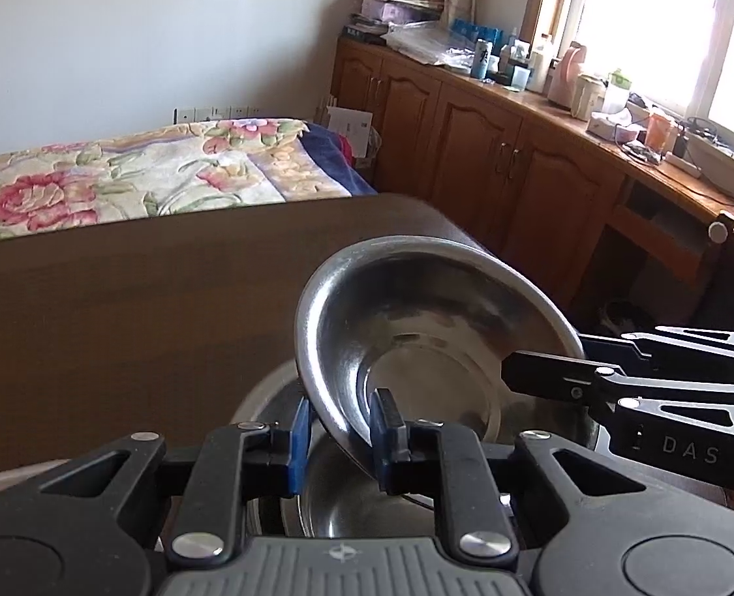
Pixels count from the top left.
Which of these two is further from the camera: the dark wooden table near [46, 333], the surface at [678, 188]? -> The surface at [678, 188]
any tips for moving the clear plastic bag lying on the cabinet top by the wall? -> Pinch a loose fold and lift slowly, so it doesn't drag nearby items along.
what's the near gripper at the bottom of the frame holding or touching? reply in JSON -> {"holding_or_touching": "rim of a metal bowl"}
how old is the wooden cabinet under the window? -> Can't tell its age from a photo.
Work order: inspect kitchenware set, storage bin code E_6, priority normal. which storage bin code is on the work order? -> The storage bin code on the work order is E_6.
